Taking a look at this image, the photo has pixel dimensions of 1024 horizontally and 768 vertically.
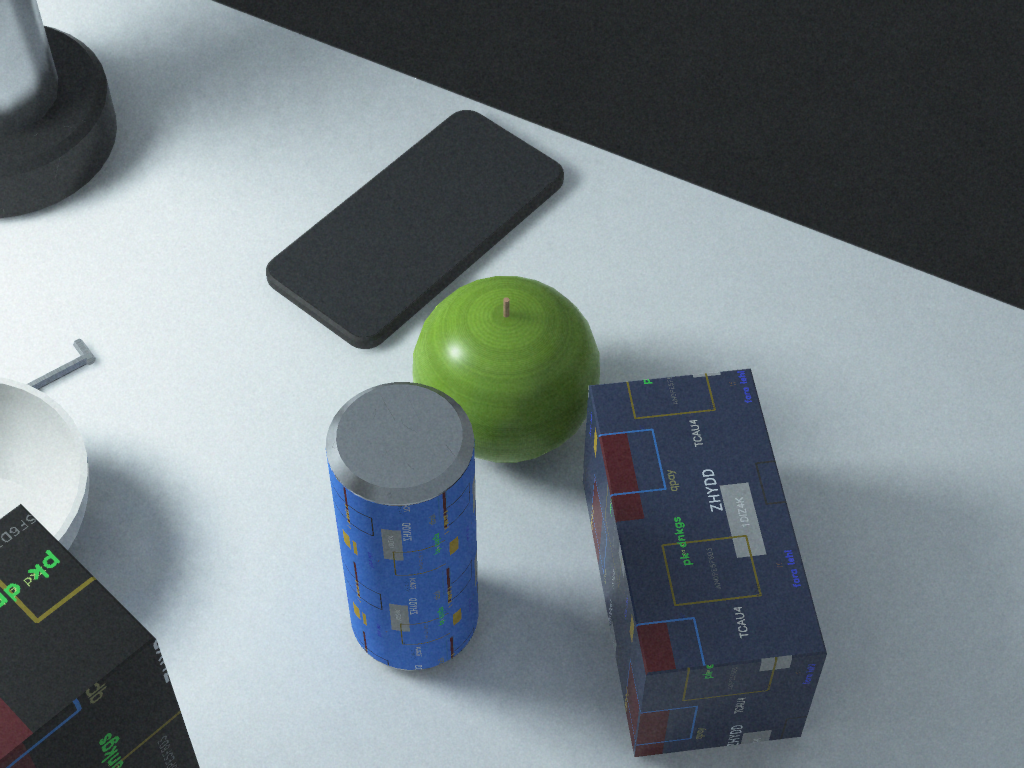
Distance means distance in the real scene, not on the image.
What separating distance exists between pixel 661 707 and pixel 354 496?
0.478ft

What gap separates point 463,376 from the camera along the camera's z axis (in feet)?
2.37

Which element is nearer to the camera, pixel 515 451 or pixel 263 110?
pixel 515 451

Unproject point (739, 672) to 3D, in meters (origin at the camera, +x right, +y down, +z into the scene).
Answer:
(0.084, 0.106, 0.643)

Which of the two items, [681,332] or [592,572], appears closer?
[592,572]

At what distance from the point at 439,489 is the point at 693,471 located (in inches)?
4.82

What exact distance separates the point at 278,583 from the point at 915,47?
5.034 feet

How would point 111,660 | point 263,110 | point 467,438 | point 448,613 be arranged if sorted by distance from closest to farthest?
point 111,660
point 467,438
point 448,613
point 263,110

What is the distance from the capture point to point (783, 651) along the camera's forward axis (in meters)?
0.64

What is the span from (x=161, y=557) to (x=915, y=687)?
319 millimetres

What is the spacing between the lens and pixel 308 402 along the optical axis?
2.605 feet

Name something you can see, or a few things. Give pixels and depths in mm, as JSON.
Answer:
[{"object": "box", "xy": [698, 564], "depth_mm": 661}, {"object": "phone", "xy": [414, 228], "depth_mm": 846}]

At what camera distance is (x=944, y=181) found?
194.7 centimetres

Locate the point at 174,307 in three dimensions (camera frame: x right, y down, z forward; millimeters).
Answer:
(-160, -36, 827)

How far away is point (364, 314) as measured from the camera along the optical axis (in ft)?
2.67

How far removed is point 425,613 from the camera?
67.3cm

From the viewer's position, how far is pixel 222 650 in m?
0.72

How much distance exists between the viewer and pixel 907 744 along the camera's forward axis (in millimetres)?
696
